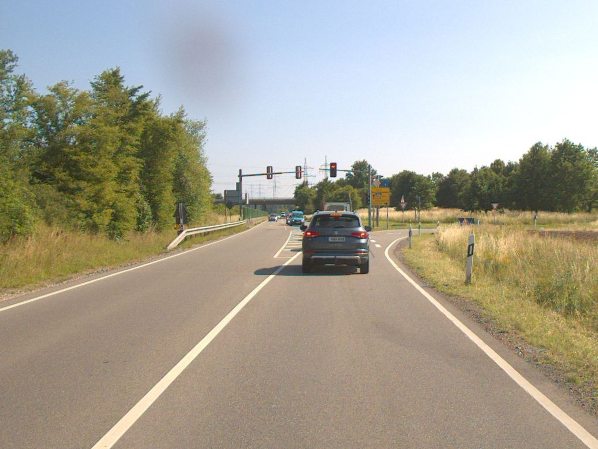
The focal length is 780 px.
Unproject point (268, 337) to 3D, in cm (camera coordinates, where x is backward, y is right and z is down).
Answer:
(-988, -38, 135)

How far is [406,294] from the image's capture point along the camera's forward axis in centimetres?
1503

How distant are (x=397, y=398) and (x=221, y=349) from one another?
2.89m

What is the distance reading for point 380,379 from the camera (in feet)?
24.0

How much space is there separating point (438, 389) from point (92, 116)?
3152 centimetres

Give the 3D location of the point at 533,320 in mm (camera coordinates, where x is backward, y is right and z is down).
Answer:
(-10832, 3288, 1284)

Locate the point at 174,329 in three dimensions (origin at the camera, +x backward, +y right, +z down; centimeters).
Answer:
(-1049, -164, 132)

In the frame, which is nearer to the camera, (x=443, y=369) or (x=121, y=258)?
(x=443, y=369)

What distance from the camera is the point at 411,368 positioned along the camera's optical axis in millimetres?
7789

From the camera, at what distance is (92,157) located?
105 ft

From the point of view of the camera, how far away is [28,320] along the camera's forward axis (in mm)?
11422

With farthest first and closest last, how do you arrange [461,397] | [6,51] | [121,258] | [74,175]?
[74,175] > [6,51] > [121,258] > [461,397]

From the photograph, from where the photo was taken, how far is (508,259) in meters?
21.1

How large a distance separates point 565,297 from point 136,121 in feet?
90.3

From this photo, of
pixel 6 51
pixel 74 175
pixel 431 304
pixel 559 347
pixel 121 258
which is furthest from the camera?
pixel 74 175

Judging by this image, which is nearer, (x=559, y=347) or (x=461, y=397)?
(x=461, y=397)

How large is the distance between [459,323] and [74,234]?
1752 centimetres

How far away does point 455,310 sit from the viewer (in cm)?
1255

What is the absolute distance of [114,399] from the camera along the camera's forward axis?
6.57 m

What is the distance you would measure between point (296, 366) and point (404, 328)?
300 cm

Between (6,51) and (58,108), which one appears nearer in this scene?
(6,51)

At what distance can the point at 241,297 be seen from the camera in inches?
566

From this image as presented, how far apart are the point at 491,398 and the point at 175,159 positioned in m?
49.8
